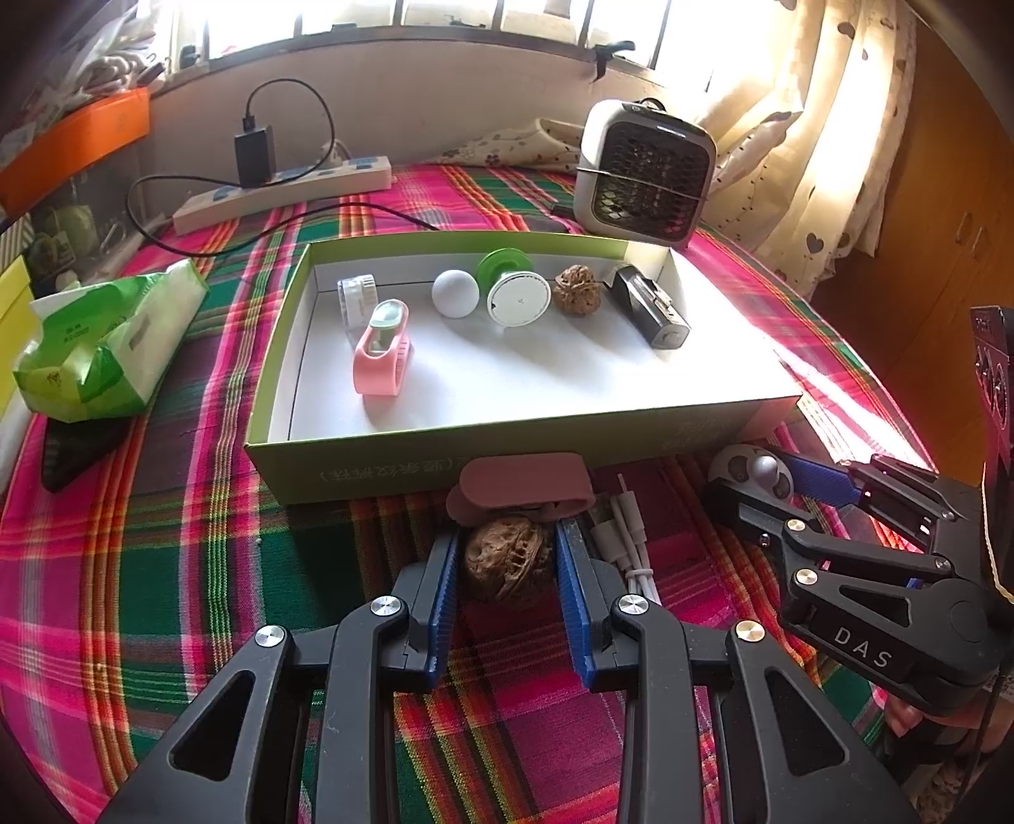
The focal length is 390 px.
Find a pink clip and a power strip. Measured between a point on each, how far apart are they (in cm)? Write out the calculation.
Pink clip: pixel (551, 485), depth ≈ 12.5 cm
Power strip: pixel (357, 175), depth ≈ 32.0 cm
Difference in the image plane ≈ 32.8 cm
Depth difference = 32.0 - 12.5 = 19.5 cm
Straight-line distance = √(difference in the image plane² + depth difference²) = √(32.8² + 19.5²) = 38.2 cm
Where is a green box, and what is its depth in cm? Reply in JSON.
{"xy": [554, 385], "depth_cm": 18.3}
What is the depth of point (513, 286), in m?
0.184
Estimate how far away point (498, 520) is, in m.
0.114
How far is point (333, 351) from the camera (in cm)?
17.6
